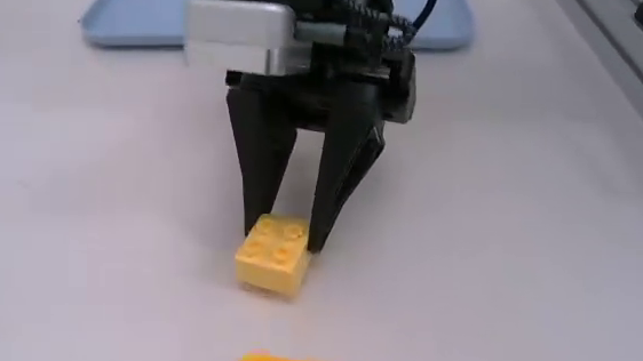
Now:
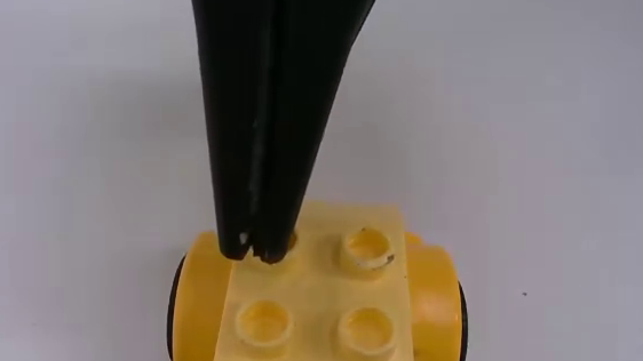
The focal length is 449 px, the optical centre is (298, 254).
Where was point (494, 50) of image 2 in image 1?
[447, 207]
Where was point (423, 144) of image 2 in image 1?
[390, 282]
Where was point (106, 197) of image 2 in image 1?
[198, 317]
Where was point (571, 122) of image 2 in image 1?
[490, 265]
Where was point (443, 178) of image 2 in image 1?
[399, 306]
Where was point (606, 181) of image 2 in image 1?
[505, 309]
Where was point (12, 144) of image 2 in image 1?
[141, 279]
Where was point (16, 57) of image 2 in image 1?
[138, 215]
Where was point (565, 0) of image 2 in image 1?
[504, 162]
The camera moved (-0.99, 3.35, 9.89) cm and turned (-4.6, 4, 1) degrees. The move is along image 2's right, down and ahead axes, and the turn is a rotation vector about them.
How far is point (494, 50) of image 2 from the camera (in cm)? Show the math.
Same point in image 1: (447, 207)
Lens distortion: small
With the camera's turn undone = (447, 207) rotated by (4.6, -4, -1) degrees = (413, 169)
Parallax in y = 169 - 50 = 119 px
Pixels from centre = 169 - 254 = -85 px
Depth = (focal length * move down - pixels from centre * move ahead) / parallax = (449 * 3.35 - (-85) * 9.89) / 119 = (1504.15 - (-840.65)) / 119 = 2344.8 / 119 = 19.7 cm
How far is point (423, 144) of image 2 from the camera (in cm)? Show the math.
Same point in image 1: (390, 282)
Lens distortion: small
With the camera's turn undone = (390, 282) rotated by (4.6, -4, -1) degrees = (358, 244)
Parallax in y = 244 - 144 = 100 px
Pixels from centre = 244 - 254 = -10 px
Depth = (focal length * move down - pixels from centre * move ahead) / parallax = (449 * 3.35 - (-10) * 9.89) / 100 = (1504.15 - (-98.9)) / 100 = 1603.05 / 100 = 16.0 cm
